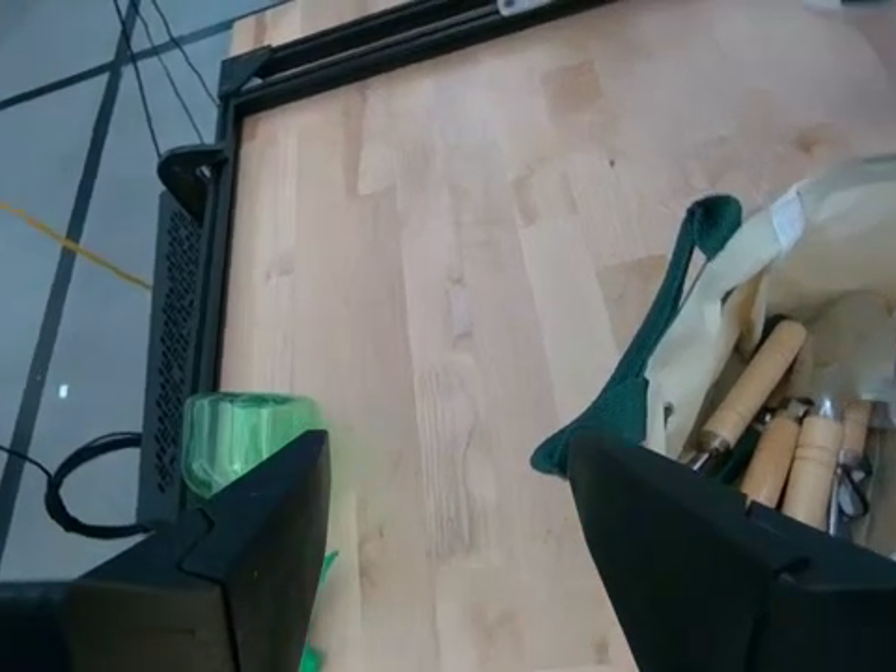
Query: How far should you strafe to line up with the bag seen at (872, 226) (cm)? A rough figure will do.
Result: 21 cm to the right
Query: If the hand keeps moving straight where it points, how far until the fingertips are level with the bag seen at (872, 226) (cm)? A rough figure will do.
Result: ~18 cm
